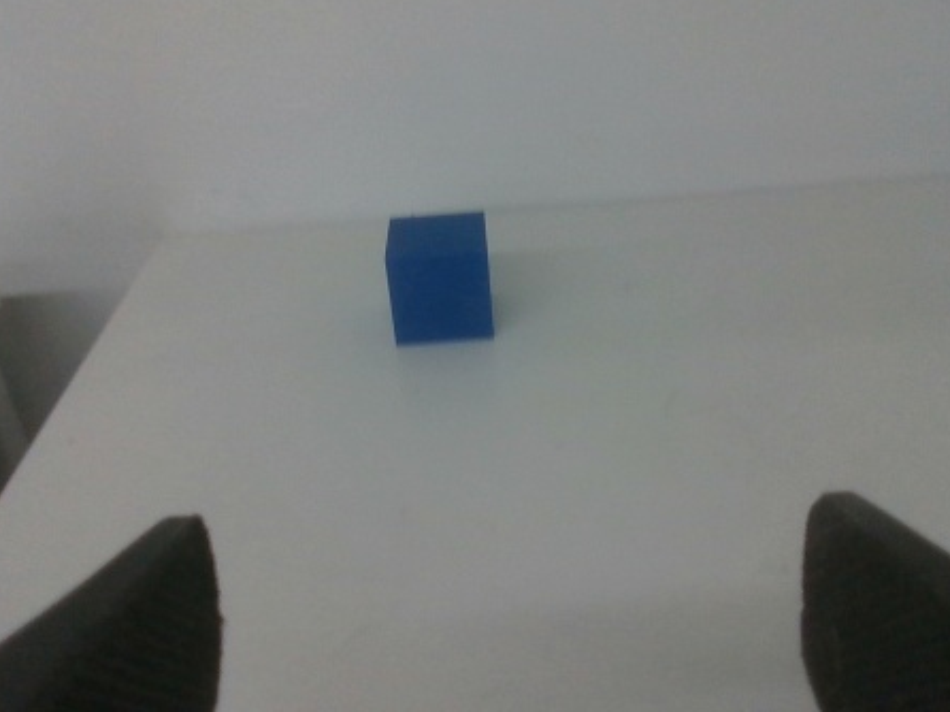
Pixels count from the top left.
> Fingertips: closer than 0.5 m to the blue cube? (Y/N)
Y
